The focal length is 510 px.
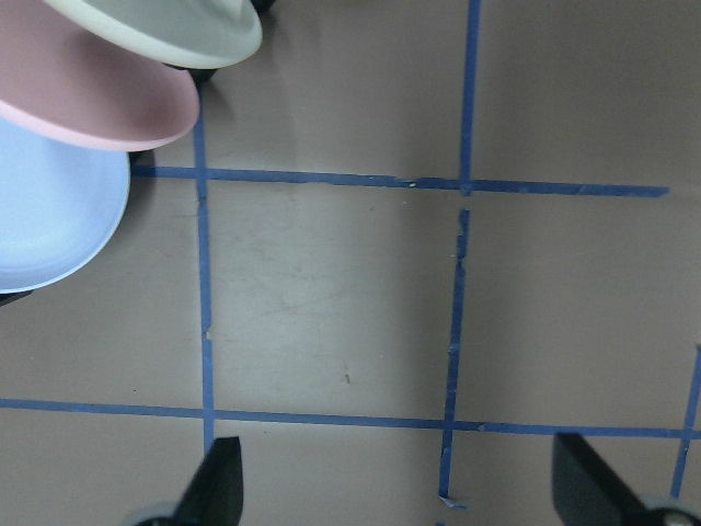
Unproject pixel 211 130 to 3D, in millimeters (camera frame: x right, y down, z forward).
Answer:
(-126, -119, 452)

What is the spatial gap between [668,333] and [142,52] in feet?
1.66

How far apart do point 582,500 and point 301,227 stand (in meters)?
0.37

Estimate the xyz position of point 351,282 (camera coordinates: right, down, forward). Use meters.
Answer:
(-0.002, 0.016, 0.480)

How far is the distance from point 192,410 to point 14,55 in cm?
34.2

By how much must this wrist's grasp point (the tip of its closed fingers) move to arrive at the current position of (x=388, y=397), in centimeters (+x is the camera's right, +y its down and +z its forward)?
(2.2, 7.4, 34.4)

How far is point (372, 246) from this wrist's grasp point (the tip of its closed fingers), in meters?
0.32

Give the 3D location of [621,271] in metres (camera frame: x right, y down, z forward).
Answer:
(0.251, 0.006, 0.476)

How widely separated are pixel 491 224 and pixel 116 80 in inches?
12.95

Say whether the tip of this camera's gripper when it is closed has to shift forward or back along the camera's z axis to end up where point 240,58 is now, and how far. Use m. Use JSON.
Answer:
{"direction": "forward", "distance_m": 0.185}

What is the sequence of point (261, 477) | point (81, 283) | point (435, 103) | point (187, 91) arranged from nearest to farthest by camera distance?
point (187, 91) → point (435, 103) → point (81, 283) → point (261, 477)

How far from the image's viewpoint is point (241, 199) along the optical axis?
46.4 cm

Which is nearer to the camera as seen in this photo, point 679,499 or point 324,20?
point 324,20

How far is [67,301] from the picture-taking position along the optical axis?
48.6 cm

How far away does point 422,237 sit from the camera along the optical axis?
0.47m

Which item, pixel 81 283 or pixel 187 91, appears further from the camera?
pixel 81 283

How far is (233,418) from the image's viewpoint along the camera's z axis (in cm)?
51.0

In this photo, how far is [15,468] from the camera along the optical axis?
20.54 inches

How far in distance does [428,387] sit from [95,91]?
379 millimetres

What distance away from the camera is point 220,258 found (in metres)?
0.47

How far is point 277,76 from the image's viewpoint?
0.44 metres

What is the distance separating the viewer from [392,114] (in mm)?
448

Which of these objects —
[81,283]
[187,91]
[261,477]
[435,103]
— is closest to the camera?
[187,91]

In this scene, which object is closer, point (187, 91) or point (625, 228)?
point (187, 91)

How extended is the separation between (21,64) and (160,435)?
360 millimetres

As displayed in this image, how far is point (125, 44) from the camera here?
0.29 metres

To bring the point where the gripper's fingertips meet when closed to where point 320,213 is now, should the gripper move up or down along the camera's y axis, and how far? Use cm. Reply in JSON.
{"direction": "up", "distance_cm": 10.5}
